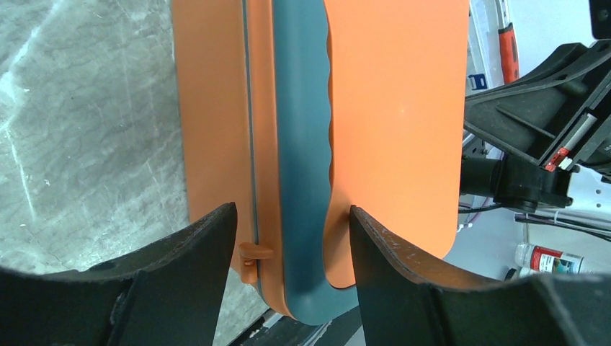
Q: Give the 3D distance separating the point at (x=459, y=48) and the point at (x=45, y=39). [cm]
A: 26.1 cm
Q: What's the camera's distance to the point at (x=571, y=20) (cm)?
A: The depth is 54.5 cm.
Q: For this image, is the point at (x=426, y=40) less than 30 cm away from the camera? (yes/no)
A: Yes.
